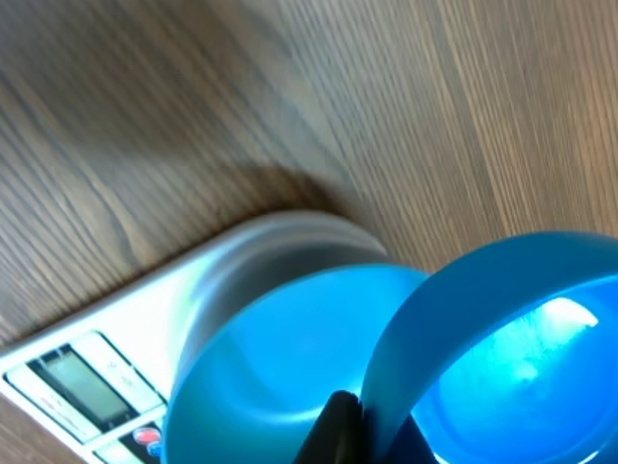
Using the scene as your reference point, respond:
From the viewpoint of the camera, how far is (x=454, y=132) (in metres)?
0.318

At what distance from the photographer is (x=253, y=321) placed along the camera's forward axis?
28.3cm

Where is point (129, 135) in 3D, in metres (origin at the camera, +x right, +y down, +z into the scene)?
(-0.089, -0.048, 0.262)

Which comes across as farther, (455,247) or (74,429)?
(455,247)

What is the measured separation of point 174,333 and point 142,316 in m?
0.020

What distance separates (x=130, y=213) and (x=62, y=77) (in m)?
0.072

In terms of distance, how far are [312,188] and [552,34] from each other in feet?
0.630

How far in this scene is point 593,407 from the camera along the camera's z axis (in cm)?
11.0

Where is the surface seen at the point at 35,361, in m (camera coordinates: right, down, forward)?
(-0.142, 0.069, 0.275)

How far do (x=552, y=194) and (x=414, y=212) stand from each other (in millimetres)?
124

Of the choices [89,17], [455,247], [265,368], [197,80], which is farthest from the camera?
[455,247]

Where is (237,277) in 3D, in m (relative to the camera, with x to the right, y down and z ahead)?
(-0.035, 0.023, 0.252)

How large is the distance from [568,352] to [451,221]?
24.6cm

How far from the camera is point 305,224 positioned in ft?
0.932

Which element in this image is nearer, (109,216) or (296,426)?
(109,216)

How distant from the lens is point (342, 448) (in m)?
0.070

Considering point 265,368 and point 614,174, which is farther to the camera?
point 614,174

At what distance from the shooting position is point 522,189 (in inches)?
13.93

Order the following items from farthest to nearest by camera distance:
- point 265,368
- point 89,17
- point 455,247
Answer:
1. point 455,247
2. point 265,368
3. point 89,17

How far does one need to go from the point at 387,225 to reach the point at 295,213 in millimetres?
71

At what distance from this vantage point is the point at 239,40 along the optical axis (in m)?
0.260

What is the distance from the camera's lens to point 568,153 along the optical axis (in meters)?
0.354

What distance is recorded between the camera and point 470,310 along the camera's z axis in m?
0.078
